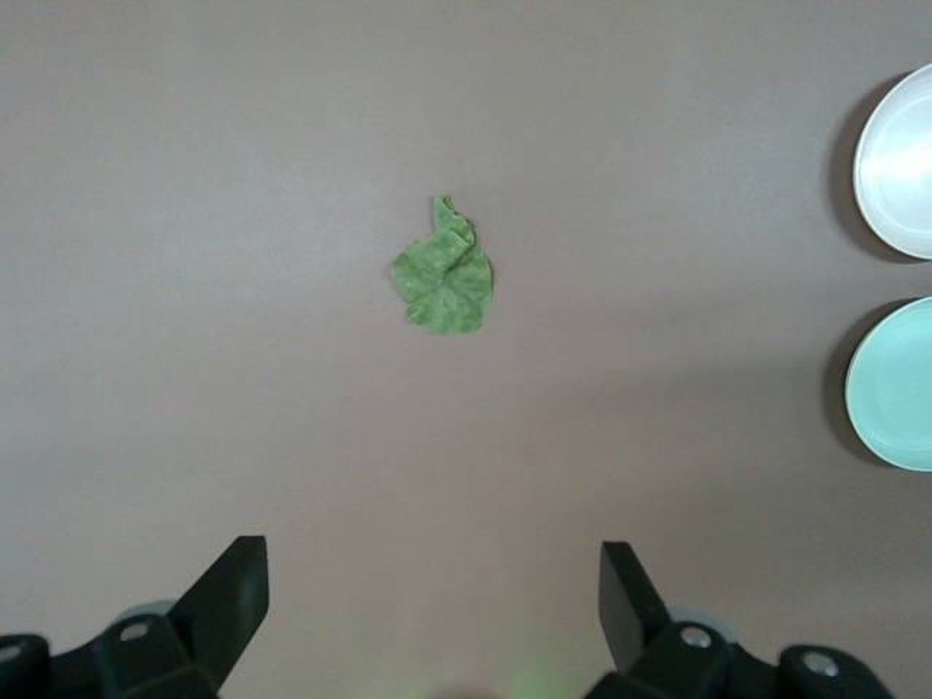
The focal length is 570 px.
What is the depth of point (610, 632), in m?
0.14
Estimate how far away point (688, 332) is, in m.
0.63
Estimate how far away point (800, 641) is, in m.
0.68
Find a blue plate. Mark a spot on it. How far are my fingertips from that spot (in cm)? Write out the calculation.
Where the fingertips would meet: at (435, 569), depth ≈ 16.4 cm
Blue plate: at (889, 389), depth ≈ 62.3 cm
Ahead = object depth − fingertip depth = 62.3 − 16.4 = 45.9 cm
Right of the fingertips ≈ 47.6 cm
Down from the fingertips ≈ -2.5 cm
Distance = √(ahead² + right² + down²) = √(45.9² + 47.6² + (-2.5)²) = 66.2 cm
